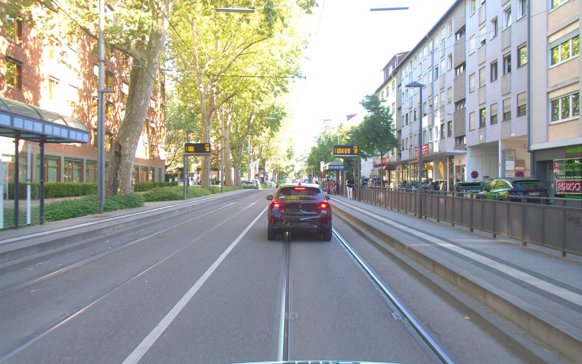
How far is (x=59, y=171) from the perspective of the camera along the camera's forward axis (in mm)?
40539

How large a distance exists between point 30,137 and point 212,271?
25.1ft

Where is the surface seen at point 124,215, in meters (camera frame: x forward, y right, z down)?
(17.09, -5.99, 1.21)

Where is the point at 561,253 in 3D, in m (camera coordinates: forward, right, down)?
(8.59, 4.66, 1.24)

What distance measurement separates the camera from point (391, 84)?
67.4 metres

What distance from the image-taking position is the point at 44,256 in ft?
30.4

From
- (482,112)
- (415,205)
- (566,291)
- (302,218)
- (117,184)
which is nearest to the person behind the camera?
(566,291)

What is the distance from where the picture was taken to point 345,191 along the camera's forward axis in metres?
41.6

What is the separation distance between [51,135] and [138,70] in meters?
12.5

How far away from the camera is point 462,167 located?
3950cm

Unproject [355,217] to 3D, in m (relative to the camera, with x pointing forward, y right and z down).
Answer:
(17.21, 2.08, 1.27)

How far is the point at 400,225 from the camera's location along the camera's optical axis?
1346 centimetres

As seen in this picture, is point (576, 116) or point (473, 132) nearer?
point (576, 116)

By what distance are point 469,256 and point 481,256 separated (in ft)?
0.58

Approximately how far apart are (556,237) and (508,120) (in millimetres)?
24096

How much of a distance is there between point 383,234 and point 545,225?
386 centimetres

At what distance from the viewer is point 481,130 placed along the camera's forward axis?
35.2 m

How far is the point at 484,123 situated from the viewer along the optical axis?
3575 cm

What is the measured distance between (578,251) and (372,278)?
3.40 metres

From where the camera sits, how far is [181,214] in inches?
811

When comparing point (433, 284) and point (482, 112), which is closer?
point (433, 284)

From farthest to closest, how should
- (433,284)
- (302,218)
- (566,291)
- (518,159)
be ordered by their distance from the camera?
(518,159), (302,218), (433,284), (566,291)

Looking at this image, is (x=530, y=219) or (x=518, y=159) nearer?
(x=530, y=219)
